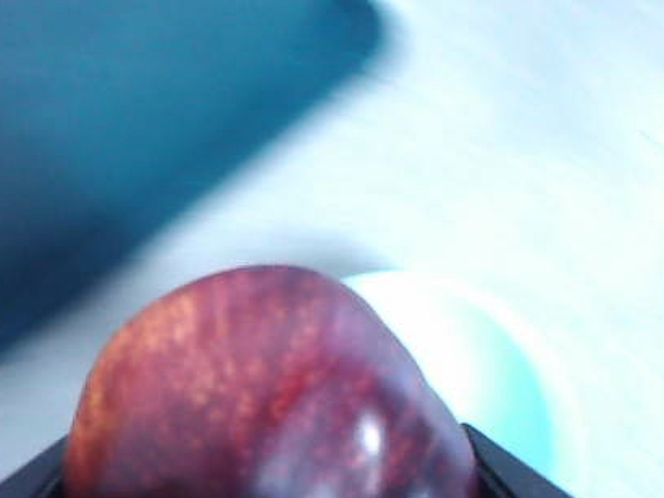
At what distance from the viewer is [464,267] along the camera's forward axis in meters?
0.360

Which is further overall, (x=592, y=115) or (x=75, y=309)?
(x=592, y=115)

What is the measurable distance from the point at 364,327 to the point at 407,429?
0.050 ft

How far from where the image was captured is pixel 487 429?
32.0 cm

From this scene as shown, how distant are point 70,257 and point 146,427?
22.1 cm

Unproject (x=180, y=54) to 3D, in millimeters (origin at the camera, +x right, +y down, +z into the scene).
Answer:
(-71, -91, 341)

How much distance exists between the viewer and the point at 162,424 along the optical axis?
0.088 m

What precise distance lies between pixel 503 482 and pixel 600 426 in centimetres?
28.1

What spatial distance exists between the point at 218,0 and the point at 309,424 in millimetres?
310

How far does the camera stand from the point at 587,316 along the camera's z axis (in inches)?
14.76

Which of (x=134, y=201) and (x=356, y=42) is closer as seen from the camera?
(x=134, y=201)

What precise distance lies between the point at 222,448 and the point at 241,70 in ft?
0.943

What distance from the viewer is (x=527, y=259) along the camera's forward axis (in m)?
0.374

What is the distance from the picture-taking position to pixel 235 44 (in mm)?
353

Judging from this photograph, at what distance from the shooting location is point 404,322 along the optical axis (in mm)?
333

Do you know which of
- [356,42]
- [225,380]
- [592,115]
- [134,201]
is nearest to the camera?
[225,380]

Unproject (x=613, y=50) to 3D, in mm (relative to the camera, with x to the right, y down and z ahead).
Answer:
(160, -113, 441)

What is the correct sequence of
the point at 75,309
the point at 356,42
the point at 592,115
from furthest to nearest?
the point at 592,115
the point at 356,42
the point at 75,309

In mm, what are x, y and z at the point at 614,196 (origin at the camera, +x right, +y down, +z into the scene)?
(150, -28, 406)

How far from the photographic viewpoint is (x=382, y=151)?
1.198ft

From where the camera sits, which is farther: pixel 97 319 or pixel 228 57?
pixel 228 57

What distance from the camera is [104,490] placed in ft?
0.292

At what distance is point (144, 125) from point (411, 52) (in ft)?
0.488
